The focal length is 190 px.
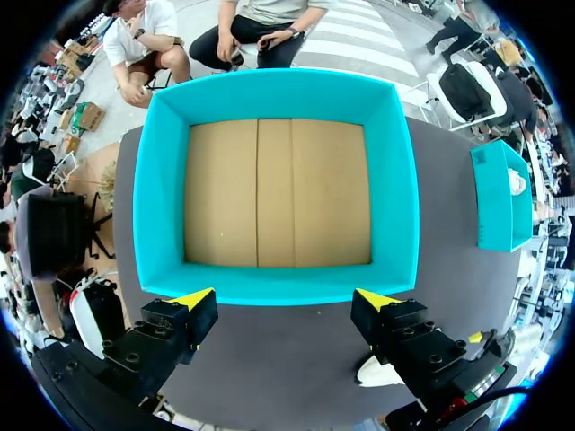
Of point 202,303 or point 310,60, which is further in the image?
point 310,60

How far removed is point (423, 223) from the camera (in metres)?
0.341

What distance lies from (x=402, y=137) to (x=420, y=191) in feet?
0.650

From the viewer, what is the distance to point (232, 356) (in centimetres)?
33.7

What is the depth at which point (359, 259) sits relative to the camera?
13.17 inches

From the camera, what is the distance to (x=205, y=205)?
1.081ft

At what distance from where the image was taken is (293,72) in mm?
198

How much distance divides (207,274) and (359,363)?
410mm

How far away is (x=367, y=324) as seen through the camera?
0.264 feet

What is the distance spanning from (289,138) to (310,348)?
1.413 ft

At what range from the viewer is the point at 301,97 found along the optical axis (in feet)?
0.853

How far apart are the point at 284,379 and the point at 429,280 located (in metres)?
0.420

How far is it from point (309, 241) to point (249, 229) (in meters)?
0.108

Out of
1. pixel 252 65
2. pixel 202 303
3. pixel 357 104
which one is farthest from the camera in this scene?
pixel 252 65

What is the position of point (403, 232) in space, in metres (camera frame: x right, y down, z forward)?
(0.164, 0.017, 0.227)

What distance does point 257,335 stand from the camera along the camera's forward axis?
33.7 centimetres

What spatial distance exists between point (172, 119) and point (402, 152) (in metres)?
0.375

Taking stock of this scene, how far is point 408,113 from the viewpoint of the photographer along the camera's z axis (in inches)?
44.25

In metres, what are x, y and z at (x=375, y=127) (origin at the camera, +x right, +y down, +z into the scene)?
(0.159, -0.166, 0.283)

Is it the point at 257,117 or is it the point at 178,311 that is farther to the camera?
the point at 257,117

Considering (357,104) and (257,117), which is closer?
(357,104)

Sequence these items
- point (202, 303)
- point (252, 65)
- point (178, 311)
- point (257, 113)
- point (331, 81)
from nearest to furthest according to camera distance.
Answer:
point (178, 311)
point (202, 303)
point (331, 81)
point (257, 113)
point (252, 65)

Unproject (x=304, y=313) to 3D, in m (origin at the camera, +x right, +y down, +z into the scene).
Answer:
(0.036, 0.183, 0.338)
